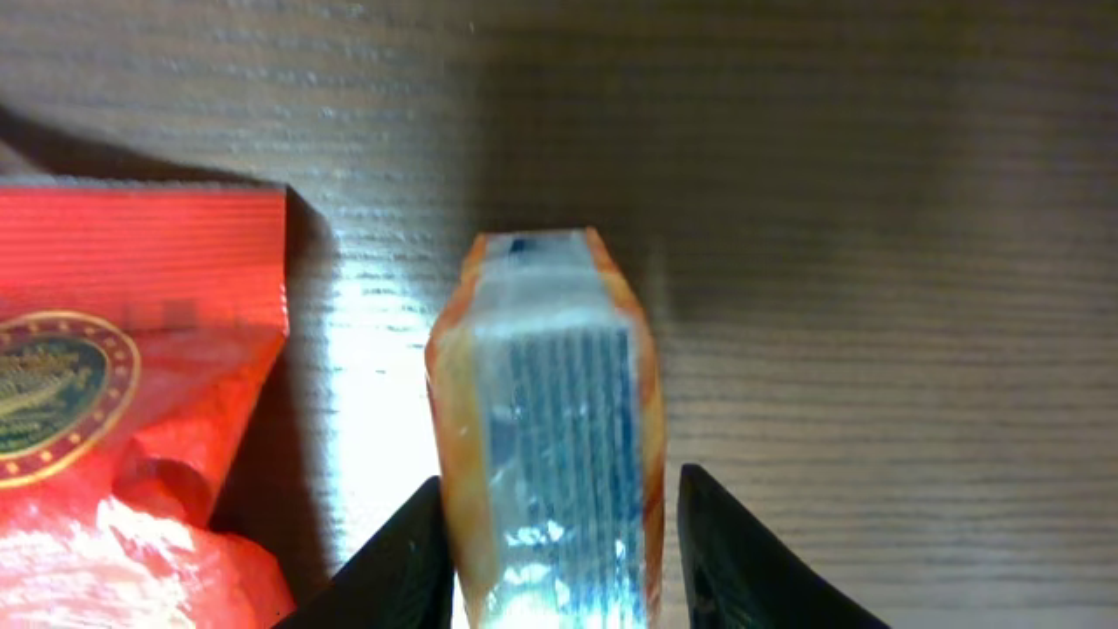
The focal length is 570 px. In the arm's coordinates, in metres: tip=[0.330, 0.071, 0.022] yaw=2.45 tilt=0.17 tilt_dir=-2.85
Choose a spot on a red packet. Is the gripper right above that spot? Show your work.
Red packet: pixel (145, 308)
Spot straight below the gripper: (552, 520)
Error right in the image ≈ -0.066 m
Error up in the image ≈ 0.035 m
Image right, in the arm's axes = (cos(yaw), sin(yaw)) = (cos(2.45), sin(2.45)) = (-0.770, 0.638)
Image up, in the arm's axes = (-sin(yaw), cos(yaw)) = (-0.638, -0.770)
Move = error right × image right + error up × image up = -0.066 × (-0.770, 0.638) + 0.035 × (-0.638, -0.770) = (0.028, -0.069) m
Goal = tip + move = (0.330, 0.071) + (0.028, -0.069) = (0.358, 0.002) m
Distance to move = √(0.028² + (-0.069)²) = 0.074 m
Lined up (within 0.02 m)? 0.074 ≥ 0.02, so no
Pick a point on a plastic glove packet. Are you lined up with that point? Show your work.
Plastic glove packet: pixel (542, 357)
Spot straight below the gripper: (552, 520)
Error right in the image ≈ -0.003 m
Error up in the image ≈ 0.036 m
Image right, in the arm's axes = (cos(yaw), sin(yaw)) = (cos(2.45), sin(2.45)) = (-0.770, 0.638)
Image up, in the arm's axes = (-sin(yaw), cos(yaw)) = (-0.638, -0.770)
Move = error right × image right + error up × image up = -0.003 × (-0.770, 0.638) + 0.036 × (-0.638, -0.770) = (-0.021, -0.030) m
Goal = tip + move = (0.330, 0.071) + (-0.021, -0.030) = (0.309, 0.041) m
Distance to move = √((-0.021)² + (-0.030)²) = 0.037 m
Lined up (within 0.02 m)? 0.037 ≥ 0.02, so no
